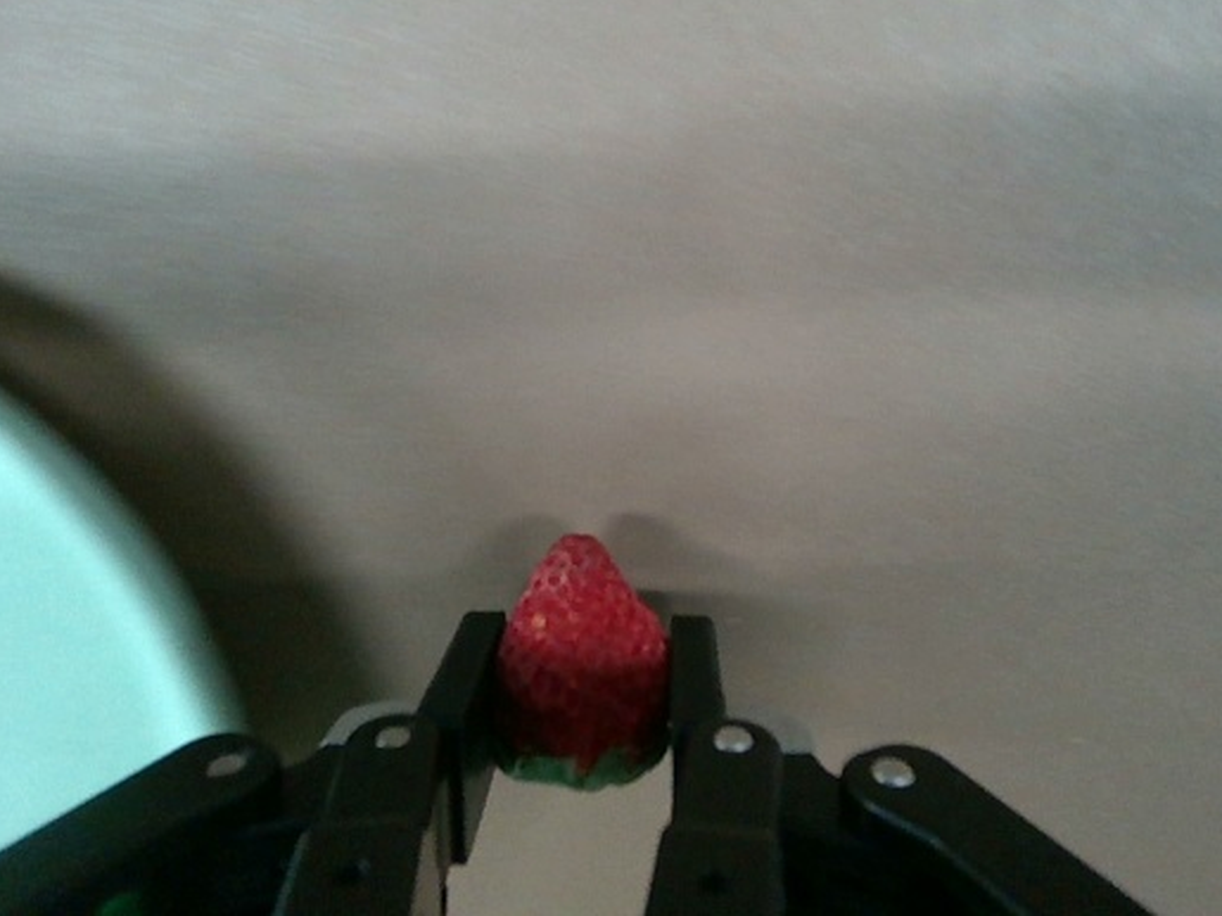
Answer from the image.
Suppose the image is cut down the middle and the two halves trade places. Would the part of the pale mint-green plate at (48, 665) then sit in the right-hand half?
Yes.
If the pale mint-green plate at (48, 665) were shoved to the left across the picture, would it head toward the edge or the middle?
The edge.
